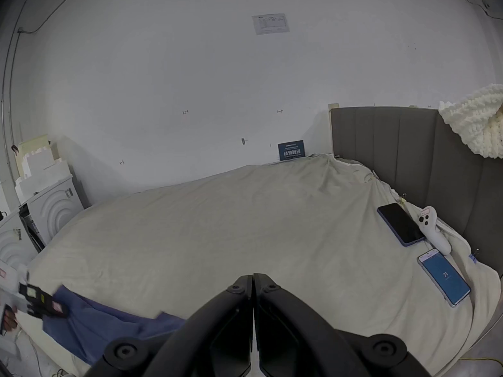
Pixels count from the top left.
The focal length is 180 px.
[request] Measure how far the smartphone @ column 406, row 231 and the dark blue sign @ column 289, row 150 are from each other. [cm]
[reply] About 94.9 centimeters
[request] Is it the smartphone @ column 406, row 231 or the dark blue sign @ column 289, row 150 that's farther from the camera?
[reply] The dark blue sign
